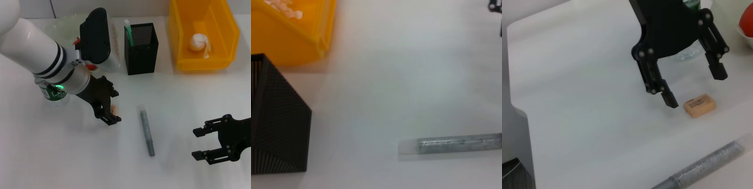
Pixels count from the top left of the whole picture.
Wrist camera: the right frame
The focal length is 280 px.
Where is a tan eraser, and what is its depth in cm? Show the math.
Location: (700, 104)
Opposite edges: (686, 111), (713, 99)
Apparent span = sqrt((713 - 686)**2 + (111 - 99)**2) = 30 px
Physical span ~ 3.5 cm
Depth = focal length * physical span / apparent span = 280 * 3.5 / 30 = 32.7 cm
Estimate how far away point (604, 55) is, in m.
0.520
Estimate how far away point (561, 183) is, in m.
0.322
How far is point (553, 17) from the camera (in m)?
0.736
